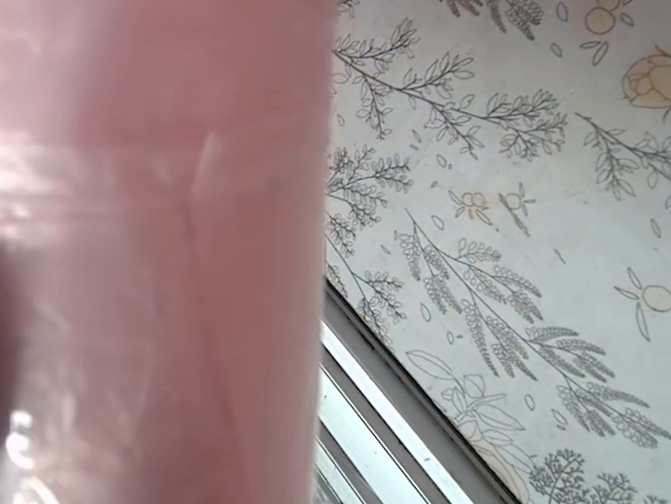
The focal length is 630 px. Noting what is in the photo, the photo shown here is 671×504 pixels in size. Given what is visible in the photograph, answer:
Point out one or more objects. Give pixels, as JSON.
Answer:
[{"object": "roll", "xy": [131, 221]}]

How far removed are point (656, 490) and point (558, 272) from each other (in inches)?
2.85

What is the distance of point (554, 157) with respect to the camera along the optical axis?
25.4 cm

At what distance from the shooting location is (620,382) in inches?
10.08

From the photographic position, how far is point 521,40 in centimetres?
25.3

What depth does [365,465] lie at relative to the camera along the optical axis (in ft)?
1.05

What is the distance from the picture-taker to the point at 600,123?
0.24 m

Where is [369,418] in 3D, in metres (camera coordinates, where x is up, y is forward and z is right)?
(-0.071, 0.316, 0.011)

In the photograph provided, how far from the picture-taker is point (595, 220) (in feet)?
0.82

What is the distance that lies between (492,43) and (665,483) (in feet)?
0.50

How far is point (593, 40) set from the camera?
24.1cm

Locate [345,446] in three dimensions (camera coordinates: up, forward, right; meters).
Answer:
(-0.087, 0.326, 0.001)

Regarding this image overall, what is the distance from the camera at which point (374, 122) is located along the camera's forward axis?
29.0cm

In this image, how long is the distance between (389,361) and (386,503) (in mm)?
63

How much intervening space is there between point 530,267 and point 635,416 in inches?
2.17
